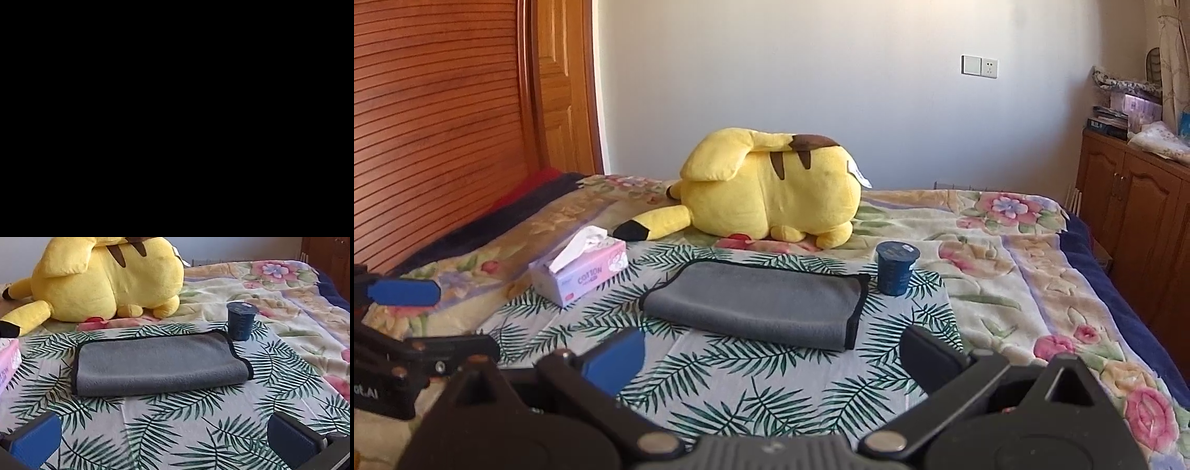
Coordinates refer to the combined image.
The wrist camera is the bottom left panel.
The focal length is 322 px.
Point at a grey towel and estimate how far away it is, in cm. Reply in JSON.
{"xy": [159, 365], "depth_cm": 53.8}
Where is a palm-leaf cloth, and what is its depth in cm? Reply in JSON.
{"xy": [163, 442], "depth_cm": 39.7}
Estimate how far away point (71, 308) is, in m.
0.71
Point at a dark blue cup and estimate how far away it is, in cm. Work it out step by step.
Location: (241, 320)
Edges: (242, 302), (242, 341)
Size in pixels = 341 - 302 = 39 px
Physical size ≈ 8.1 cm
Distance from the camera = focal length · physical size / size in pixels = 322 · 8.1 / 39 = 66.9 cm
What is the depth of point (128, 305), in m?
0.78
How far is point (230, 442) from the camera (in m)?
0.40
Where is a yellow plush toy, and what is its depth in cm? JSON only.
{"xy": [111, 279], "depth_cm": 75.2}
